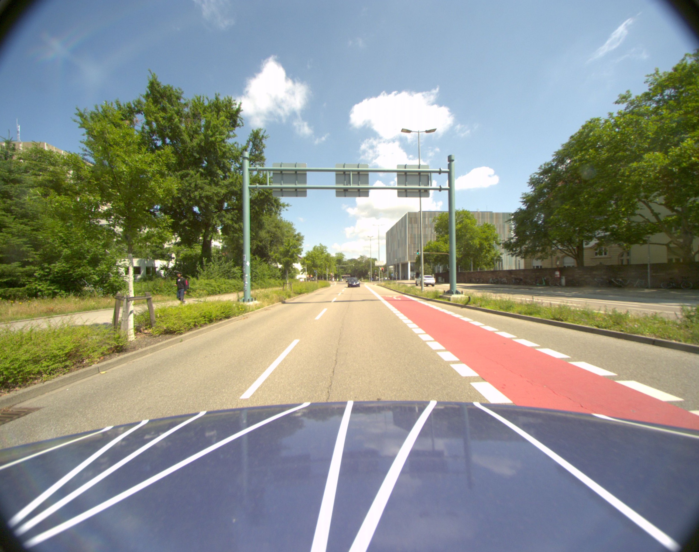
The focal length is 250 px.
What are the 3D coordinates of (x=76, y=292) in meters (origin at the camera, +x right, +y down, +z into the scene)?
(-14.42, 0.70, 12.93)

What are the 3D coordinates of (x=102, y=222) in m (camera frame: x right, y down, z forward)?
(-5.49, -1.25, 5.43)

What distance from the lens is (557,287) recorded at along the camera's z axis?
2663 cm

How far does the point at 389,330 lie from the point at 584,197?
90.1 ft

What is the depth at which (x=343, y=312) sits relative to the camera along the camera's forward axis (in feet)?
36.8

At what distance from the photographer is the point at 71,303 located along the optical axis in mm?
10595

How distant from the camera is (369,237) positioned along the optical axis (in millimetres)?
77638

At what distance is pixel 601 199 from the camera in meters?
20.4

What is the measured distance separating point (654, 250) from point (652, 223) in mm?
7117

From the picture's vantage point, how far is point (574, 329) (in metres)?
6.31

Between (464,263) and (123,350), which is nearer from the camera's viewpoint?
(123,350)

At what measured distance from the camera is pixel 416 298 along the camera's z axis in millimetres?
15917

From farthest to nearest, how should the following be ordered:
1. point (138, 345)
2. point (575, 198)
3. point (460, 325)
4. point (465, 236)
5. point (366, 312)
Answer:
point (465, 236), point (575, 198), point (366, 312), point (460, 325), point (138, 345)

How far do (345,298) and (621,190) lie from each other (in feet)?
73.7

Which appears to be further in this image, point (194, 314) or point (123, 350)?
point (194, 314)

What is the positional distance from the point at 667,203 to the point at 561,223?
6829 mm

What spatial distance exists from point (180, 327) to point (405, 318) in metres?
7.24

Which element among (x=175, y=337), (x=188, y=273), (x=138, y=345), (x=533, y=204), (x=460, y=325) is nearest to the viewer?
(x=138, y=345)

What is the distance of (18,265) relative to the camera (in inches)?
451

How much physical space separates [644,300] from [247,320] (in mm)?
23946

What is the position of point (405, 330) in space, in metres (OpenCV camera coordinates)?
(1.62, 1.54, 7.28)

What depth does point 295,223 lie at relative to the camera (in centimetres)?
5604

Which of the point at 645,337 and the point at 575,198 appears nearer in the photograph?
the point at 645,337
